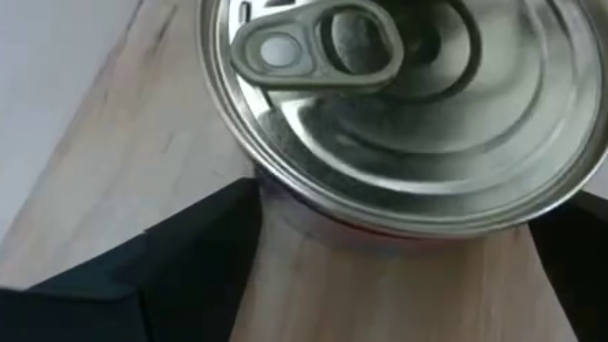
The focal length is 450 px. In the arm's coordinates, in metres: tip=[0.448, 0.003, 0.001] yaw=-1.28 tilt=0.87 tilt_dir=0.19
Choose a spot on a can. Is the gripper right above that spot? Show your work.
Can: at (411, 54)
Going straight down, the gripper lands at: (400, 196)
Gap right in the picture ≈ -0.004 m
Gap up in the picture ≈ 0.019 m
Picture right, in the arm's axes = (cos(yaw), sin(yaw)) = (cos(-1.28), sin(-1.28)) = (0.287, -0.958)
Picture up, in the arm's axes = (-sin(yaw), cos(yaw)) = (0.958, 0.287)
Move = gap right * picture right + gap up * picture up = -0.004 * (0.287, -0.958) + 0.019 * (0.958, 0.287) = (0.017, 0.009) m
Goal = tip + move = (0.448, 0.003) + (0.017, 0.009) = (0.465, 0.012) m
Length of the move = sqrt(0.017^2 + 0.009^2) = 0.019 m
Lined up (within 0.02 m)? 0.019 < 0.02, so yes
